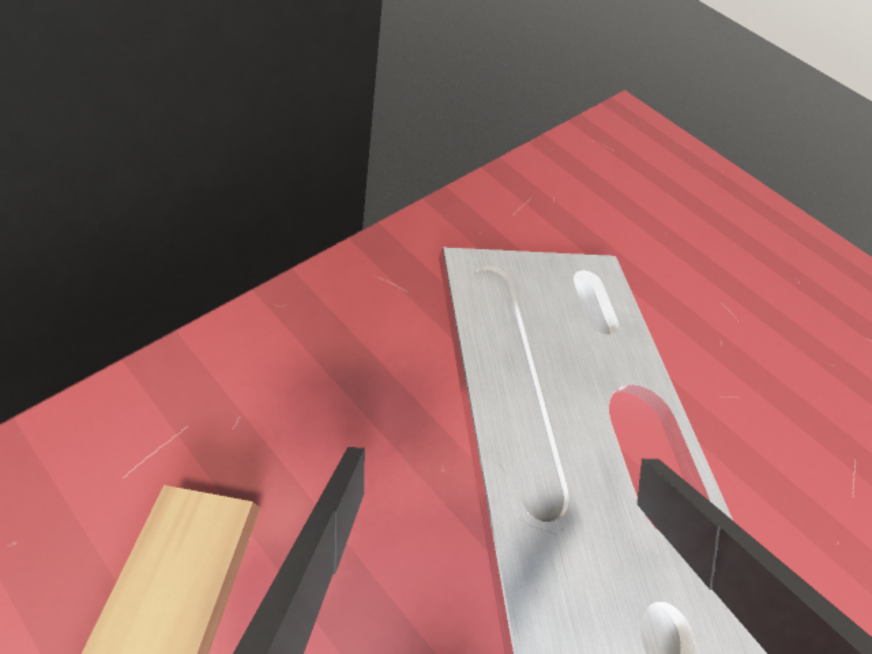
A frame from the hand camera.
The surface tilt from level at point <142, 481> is 0°.
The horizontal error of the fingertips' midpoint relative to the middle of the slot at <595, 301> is 12.2cm.
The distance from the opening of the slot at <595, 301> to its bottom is 0.8cm.
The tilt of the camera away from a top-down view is 33°.
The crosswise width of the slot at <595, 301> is 1.9cm.
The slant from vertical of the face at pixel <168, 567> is 90°.
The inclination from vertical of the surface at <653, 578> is 90°.
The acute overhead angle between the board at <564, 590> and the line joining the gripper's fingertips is 80°.
